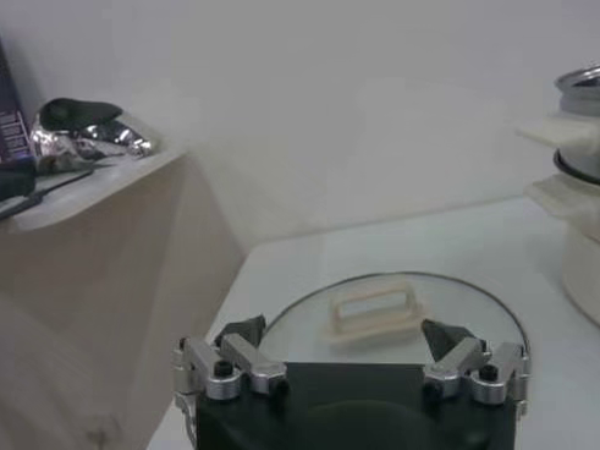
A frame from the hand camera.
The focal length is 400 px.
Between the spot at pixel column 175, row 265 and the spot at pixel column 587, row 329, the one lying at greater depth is the spot at pixel column 175, row 265.
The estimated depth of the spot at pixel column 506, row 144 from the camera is 25.4 inches.
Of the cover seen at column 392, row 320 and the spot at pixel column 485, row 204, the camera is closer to the cover seen at column 392, row 320.
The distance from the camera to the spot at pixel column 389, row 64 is 24.5 inches.
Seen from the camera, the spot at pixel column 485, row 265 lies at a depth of 19.7 inches.
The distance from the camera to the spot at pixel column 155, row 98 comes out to 26.8 inches.
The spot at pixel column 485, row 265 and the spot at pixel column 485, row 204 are 8.3 inches apart.
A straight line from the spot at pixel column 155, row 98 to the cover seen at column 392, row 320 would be 21.0 inches long.
